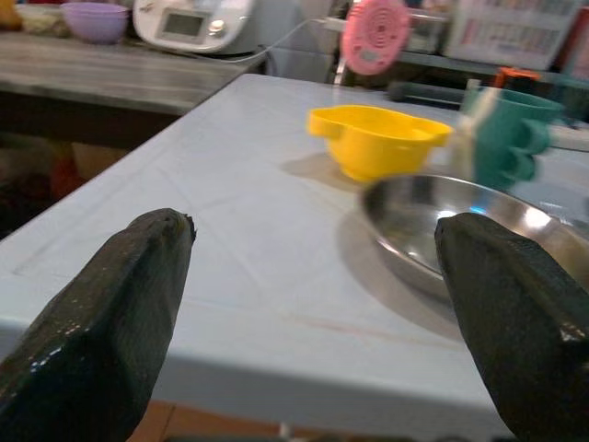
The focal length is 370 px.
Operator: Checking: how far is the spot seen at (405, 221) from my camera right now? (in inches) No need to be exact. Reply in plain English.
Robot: I'd estimate 12 in.
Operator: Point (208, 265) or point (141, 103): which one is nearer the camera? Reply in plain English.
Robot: Point (208, 265) is nearer the lens.
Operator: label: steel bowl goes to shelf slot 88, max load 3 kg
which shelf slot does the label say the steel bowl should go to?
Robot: the label says it goes to shelf slot 88.
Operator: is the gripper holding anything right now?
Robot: no, the space between its two dark fingers is empty and it isn't holding anything.
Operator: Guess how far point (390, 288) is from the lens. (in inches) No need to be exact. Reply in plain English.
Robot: Roughly 9 in.
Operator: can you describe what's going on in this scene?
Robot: a gripper with two dark fingers is facing a white table that has a few kitchen-type items on its right side. behind it there's another counter and a shelf with more household stuff, and the background is a bit blurry.
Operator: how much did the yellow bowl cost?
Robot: i can't tell what the yellow bowl cost just from the photo.
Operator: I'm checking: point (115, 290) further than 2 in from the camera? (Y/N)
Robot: Y
